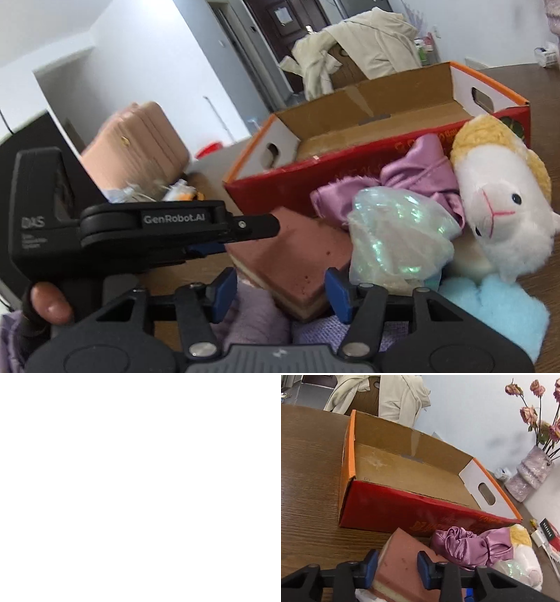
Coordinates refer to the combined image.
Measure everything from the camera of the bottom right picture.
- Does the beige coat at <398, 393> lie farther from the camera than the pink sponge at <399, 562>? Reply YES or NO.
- YES
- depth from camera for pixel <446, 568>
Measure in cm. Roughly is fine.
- about 9 cm
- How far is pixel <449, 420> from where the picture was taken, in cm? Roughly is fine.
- about 137 cm
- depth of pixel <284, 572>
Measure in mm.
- about 113 mm
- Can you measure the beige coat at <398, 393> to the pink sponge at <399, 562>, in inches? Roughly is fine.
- about 38 in
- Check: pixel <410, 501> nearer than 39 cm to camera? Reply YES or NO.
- YES
